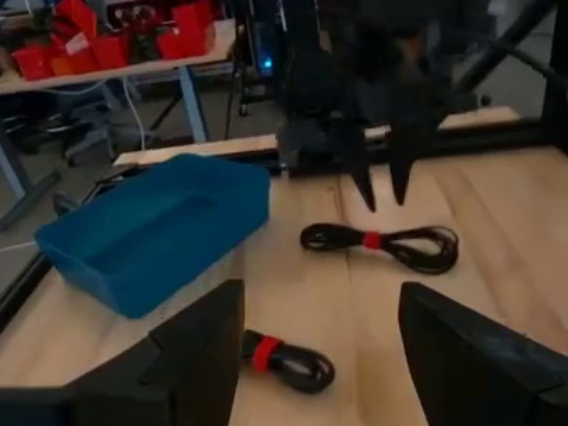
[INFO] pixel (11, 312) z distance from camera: 0.526m
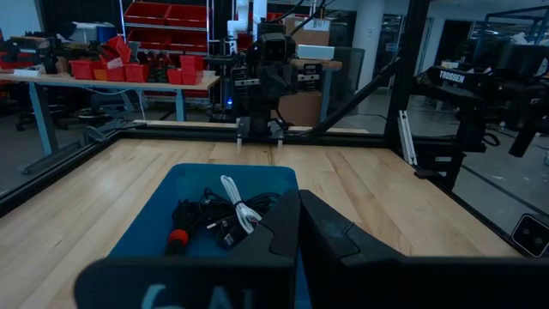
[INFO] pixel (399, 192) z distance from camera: 0.538m
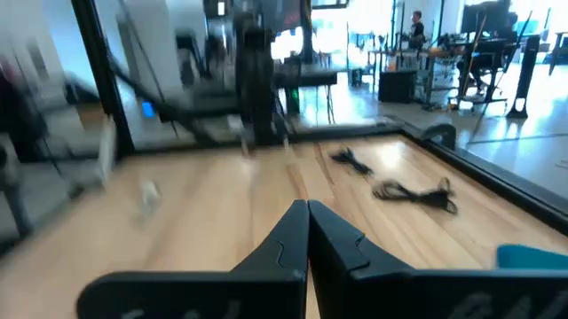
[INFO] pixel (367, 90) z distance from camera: 4.711m
